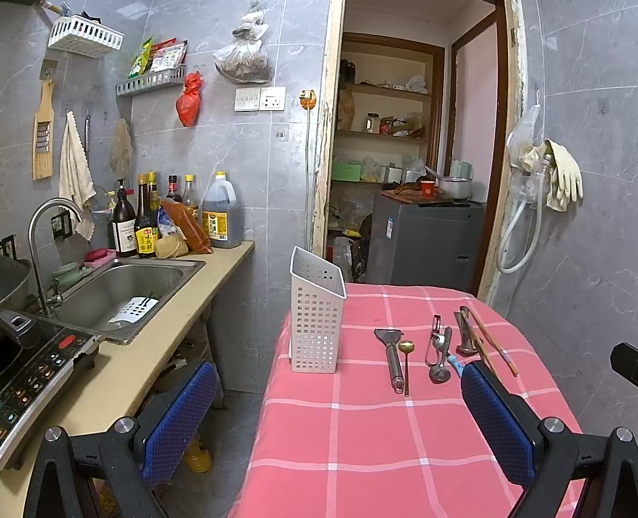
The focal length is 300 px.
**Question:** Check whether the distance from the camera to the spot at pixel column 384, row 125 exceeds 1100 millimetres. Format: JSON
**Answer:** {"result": true}

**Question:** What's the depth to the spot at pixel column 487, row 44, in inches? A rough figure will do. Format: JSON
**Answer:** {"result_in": 46}

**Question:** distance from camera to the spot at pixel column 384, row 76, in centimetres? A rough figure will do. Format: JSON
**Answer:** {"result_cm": 198}

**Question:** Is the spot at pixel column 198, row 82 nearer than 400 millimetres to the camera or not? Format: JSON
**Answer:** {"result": false}

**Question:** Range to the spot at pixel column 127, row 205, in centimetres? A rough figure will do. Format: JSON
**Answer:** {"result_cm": 83}

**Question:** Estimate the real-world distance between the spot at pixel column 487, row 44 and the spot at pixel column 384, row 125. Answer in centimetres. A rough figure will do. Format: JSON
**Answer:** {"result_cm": 104}

